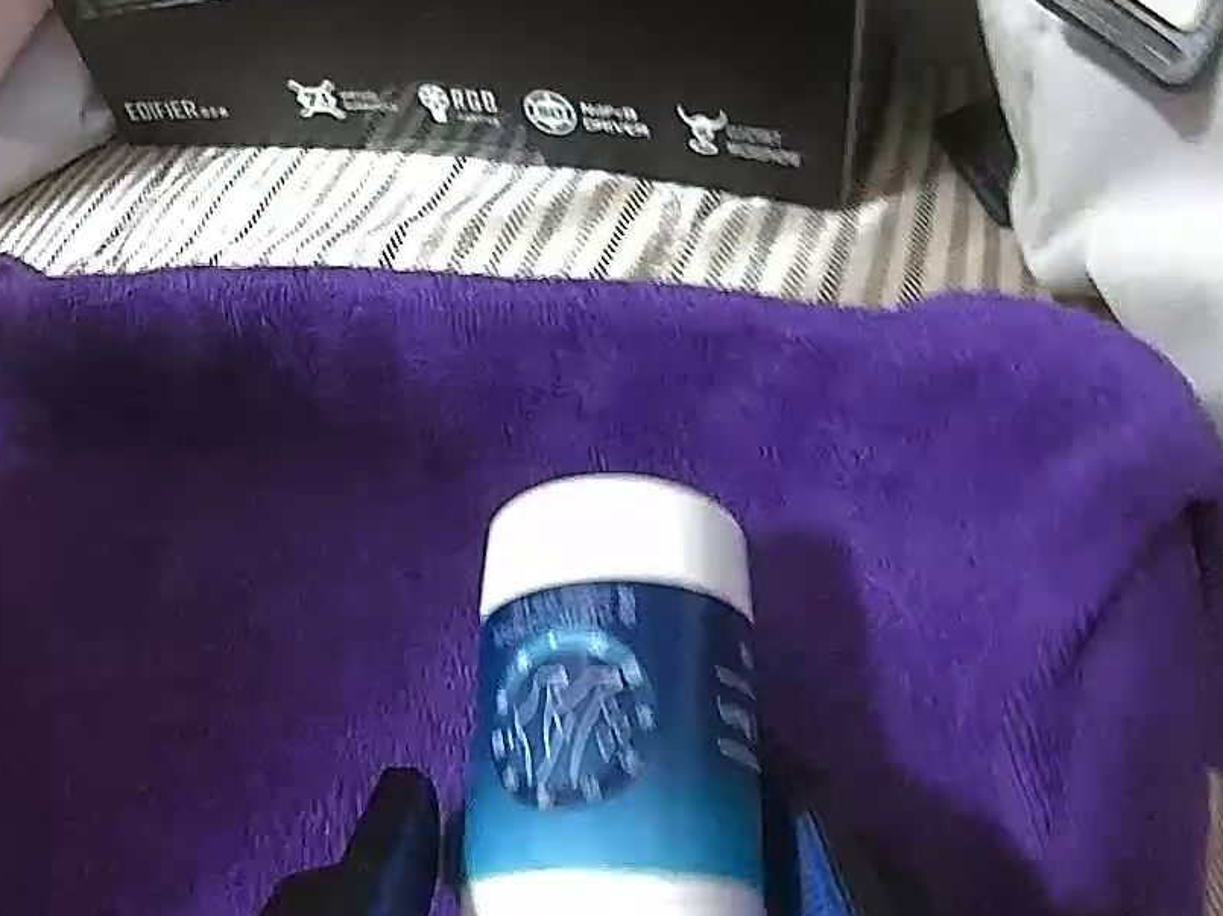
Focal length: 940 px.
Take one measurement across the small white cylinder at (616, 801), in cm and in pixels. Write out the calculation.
Real span ≈ 3.3 cm
Edge pixels: (467, 800), (760, 803)
Apparent span = √((760 - 467)² + (803 - 800)²) = 293 px
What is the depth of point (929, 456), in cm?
12.6
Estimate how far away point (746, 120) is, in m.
0.174
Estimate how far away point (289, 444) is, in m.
0.157
